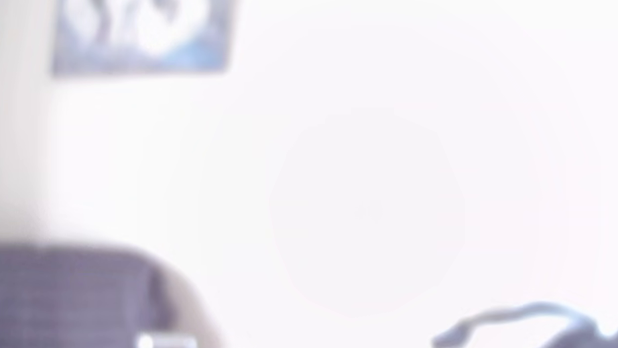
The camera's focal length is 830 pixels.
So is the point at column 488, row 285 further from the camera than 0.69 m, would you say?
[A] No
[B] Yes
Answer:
B
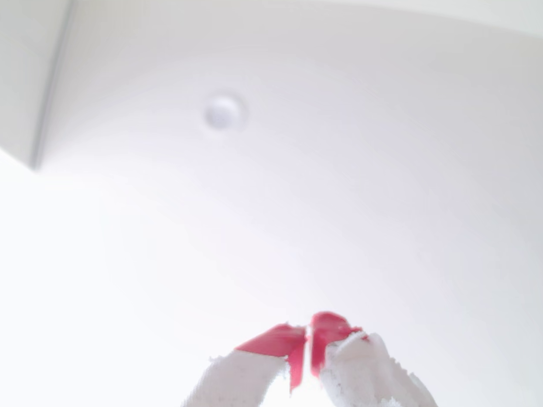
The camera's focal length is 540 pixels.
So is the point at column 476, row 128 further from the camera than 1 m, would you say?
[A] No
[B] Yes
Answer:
A
